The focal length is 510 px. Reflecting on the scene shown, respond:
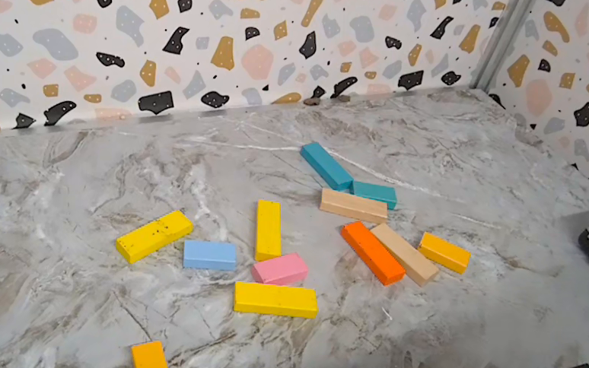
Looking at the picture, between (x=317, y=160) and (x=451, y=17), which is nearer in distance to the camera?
(x=317, y=160)

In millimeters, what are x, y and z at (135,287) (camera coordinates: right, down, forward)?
(-177, 107, 535)

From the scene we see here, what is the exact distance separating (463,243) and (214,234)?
333mm

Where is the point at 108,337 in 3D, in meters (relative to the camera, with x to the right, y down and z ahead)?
(-0.188, 0.145, 0.484)

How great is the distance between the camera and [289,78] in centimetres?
89.1

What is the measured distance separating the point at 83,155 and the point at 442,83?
2.369 feet

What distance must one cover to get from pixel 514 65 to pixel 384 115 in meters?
0.329

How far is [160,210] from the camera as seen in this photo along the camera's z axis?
628 millimetres

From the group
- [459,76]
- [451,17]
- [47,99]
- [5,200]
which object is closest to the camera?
[5,200]

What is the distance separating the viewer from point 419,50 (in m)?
1.001

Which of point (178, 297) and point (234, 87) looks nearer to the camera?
point (178, 297)

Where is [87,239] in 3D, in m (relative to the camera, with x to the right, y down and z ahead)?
(-0.245, 0.061, 0.568)

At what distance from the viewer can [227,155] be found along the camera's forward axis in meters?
0.741

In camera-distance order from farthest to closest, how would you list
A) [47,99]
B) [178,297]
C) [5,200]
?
[47,99], [5,200], [178,297]

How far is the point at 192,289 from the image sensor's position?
551 millimetres

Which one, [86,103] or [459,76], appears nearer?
[86,103]

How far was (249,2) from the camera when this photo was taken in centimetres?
77.1

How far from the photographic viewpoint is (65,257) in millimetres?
541

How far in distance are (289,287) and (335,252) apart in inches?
3.94

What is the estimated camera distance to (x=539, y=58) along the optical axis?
1036mm

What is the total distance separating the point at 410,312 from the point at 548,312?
0.577ft

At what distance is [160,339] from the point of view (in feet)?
1.630

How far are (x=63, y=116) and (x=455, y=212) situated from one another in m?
0.581
